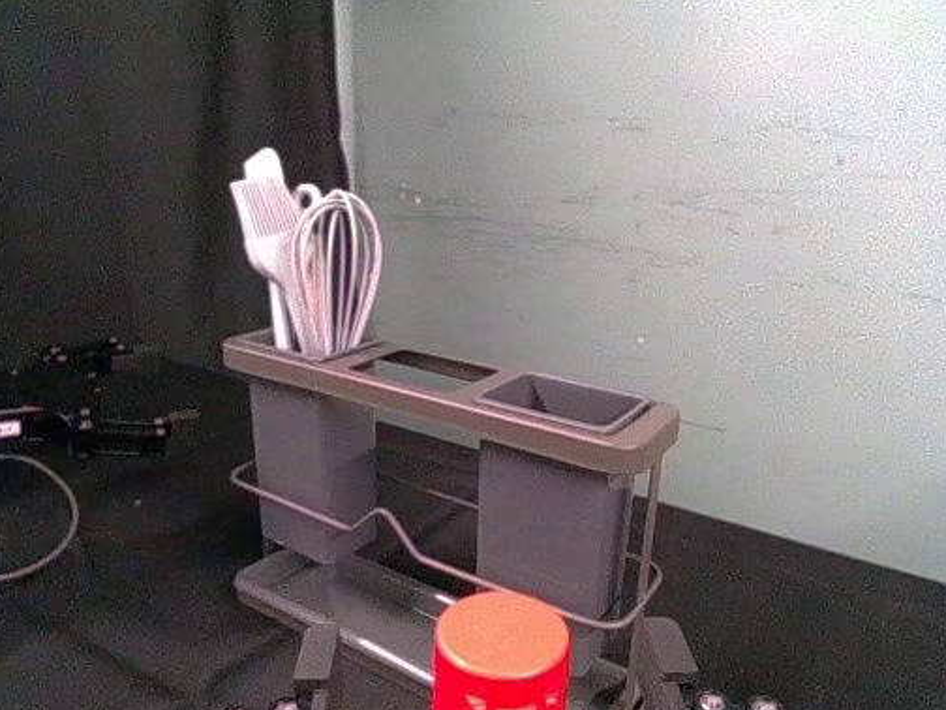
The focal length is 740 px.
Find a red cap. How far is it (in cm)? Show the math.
Pixel: (502, 658)
Edge pixels: (433, 674), (566, 679)
Size in the image = sqrt((566 - 433)**2 + (679 - 674)**2) = 133 px
True size ~ 2.7 cm
Depth = focal length * true size / size in the image = 740 * 2.7 / 133 = 15.0 cm
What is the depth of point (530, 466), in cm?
30.8
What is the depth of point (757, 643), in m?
0.42
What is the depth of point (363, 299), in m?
0.39
